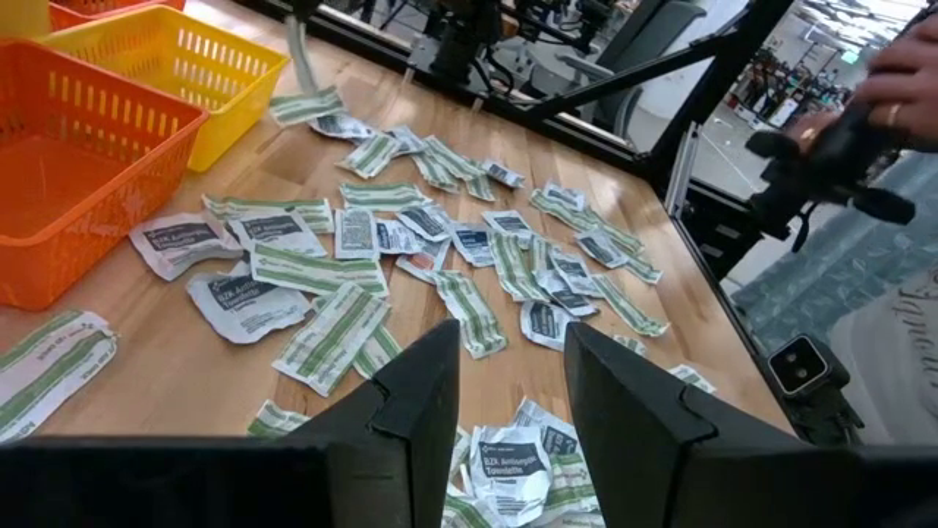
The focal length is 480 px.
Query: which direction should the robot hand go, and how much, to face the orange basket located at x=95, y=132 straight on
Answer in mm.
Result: Left by 259 mm, then up by 34 mm.
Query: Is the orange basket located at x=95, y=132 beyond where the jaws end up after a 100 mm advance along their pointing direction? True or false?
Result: True.
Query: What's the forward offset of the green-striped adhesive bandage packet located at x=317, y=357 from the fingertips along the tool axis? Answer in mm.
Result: 139 mm.
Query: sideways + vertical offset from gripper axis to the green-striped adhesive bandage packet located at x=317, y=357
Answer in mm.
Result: Left by 99 mm, then down by 84 mm.
